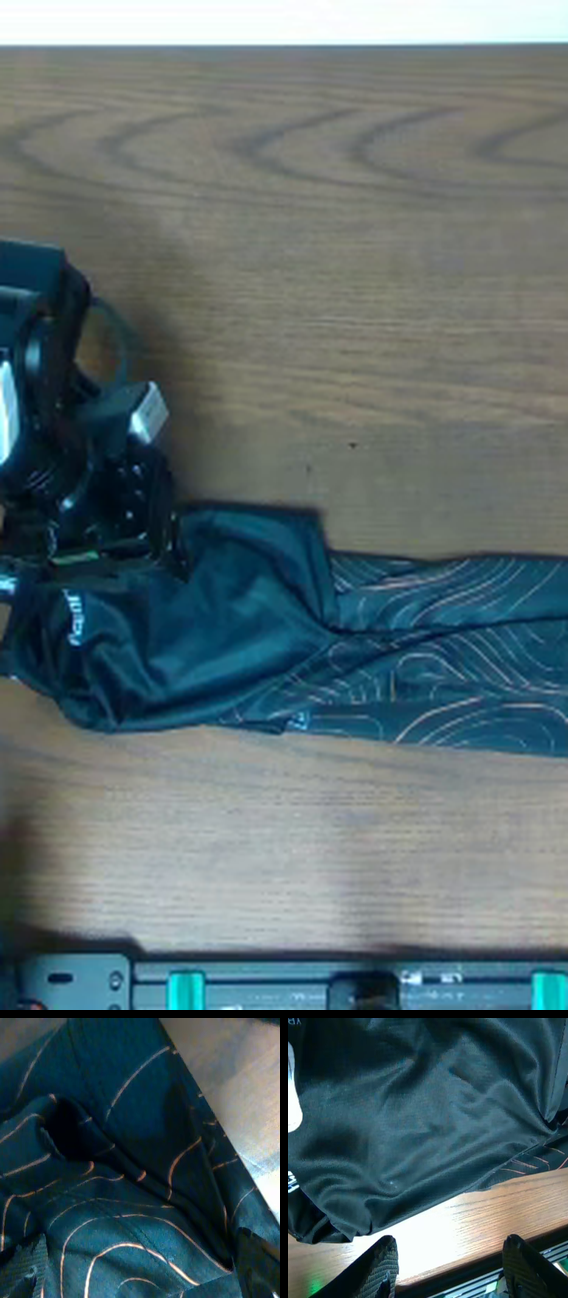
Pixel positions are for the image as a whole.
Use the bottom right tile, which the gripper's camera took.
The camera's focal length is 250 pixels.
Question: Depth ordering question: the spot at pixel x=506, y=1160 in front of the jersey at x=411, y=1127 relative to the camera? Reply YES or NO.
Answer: NO.

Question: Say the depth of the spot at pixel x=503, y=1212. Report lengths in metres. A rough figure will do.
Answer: 0.28 metres.

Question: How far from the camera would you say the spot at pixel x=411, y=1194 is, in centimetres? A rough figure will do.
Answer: 20 centimetres.

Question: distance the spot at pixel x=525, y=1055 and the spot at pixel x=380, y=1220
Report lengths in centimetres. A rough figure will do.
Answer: 16 centimetres.

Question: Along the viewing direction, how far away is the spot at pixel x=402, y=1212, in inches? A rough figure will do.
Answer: 8 inches.

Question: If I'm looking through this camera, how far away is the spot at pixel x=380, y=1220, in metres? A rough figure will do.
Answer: 0.20 metres.

